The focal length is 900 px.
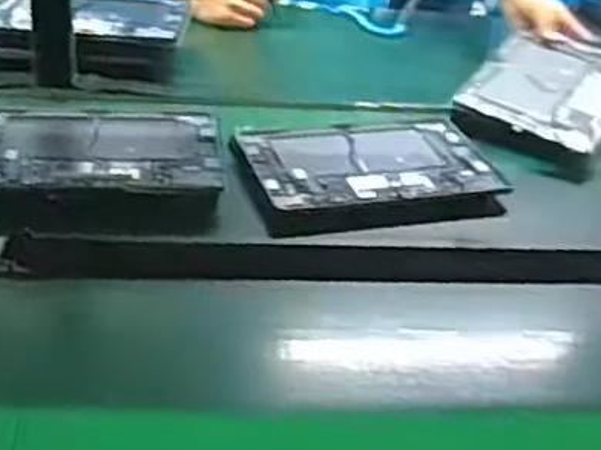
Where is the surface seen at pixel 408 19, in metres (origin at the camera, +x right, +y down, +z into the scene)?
(0.162, -0.311, 1.388)

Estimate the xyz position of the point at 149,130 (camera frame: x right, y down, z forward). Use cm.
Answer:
(-15.9, -9.9, 94.7)

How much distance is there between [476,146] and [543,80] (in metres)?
0.167

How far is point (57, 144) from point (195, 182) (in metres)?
0.156

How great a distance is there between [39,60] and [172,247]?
0.326m

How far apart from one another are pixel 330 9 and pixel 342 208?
23.99 inches

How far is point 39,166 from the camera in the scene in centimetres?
86.8

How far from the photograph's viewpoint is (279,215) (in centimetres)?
86.2

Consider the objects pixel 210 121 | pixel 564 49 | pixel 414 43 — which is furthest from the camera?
pixel 414 43

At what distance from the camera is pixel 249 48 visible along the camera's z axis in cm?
131.9

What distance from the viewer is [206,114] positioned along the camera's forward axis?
3.283 feet

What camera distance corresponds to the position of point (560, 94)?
3.556 feet

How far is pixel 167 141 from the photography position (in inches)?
36.58

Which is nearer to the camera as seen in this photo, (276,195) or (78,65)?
(276,195)

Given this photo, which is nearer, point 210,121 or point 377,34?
point 210,121

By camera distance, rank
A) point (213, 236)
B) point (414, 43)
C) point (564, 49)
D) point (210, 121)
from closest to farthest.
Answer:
point (213, 236) → point (210, 121) → point (564, 49) → point (414, 43)

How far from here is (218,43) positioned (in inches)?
51.53

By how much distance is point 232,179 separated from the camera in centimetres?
88.0

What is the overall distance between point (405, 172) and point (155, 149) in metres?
0.256

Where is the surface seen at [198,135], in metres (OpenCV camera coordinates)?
(-0.107, -0.094, 0.949)

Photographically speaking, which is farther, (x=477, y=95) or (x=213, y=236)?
(x=477, y=95)

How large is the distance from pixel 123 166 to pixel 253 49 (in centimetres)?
49.5

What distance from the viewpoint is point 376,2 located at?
147.1cm
